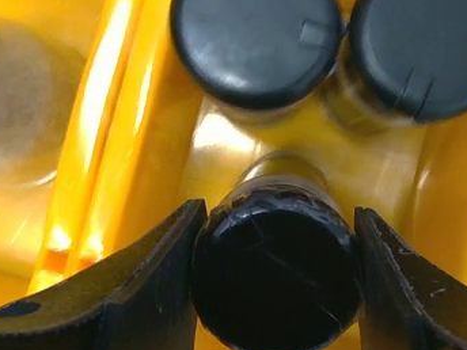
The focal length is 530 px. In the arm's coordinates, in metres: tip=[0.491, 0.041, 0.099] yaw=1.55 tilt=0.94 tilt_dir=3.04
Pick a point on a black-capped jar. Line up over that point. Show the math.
Black-capped jar: at (257, 21)
Spot straight below the gripper: (283, 217)
Gap right in the picture ~ -0.008 m
Gap up in the picture ~ 0.047 m
Picture right, in the arm's axes = (cos(yaw), sin(yaw)) = (cos(1.55), sin(1.55)) = (0.021, 1.000)
Picture up, in the arm's axes = (-sin(yaw), cos(yaw)) = (-1.000, 0.021)
Move = gap right * picture right + gap up * picture up = -0.008 * (0.021, 1.000) + 0.047 * (-1.000, 0.021) = (-0.047, -0.007) m
Goal = tip + move = (0.491, 0.041) + (-0.047, -0.007) = (0.444, 0.034) m
Length of the move = sqrt((-0.047)**2 + (-0.007)**2) = 0.048 m
Lined up to begin with (within 0.02 m)? 0.048 >= 0.02, so no
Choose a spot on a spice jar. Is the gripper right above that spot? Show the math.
Spice jar: at (429, 49)
Spot straight below the gripper: (283, 217)
Gap right in the picture ~ 0.033 m
Gap up in the picture ~ 0.041 m
Picture right, in the arm's axes = (cos(yaw), sin(yaw)) = (cos(1.55), sin(1.55)) = (0.021, 1.000)
Picture up, in the arm's axes = (-sin(yaw), cos(yaw)) = (-1.000, 0.021)
Move = gap right * picture right + gap up * picture up = 0.033 * (0.021, 1.000) + 0.041 * (-1.000, 0.021) = (-0.040, 0.034) m
Goal = tip + move = (0.491, 0.041) + (-0.040, 0.034) = (0.451, 0.075) m
Length of the move = sqrt((-0.040)**2 + 0.034**2) = 0.052 m
Lined up (within 0.02 m)? 0.052 >= 0.02, so no
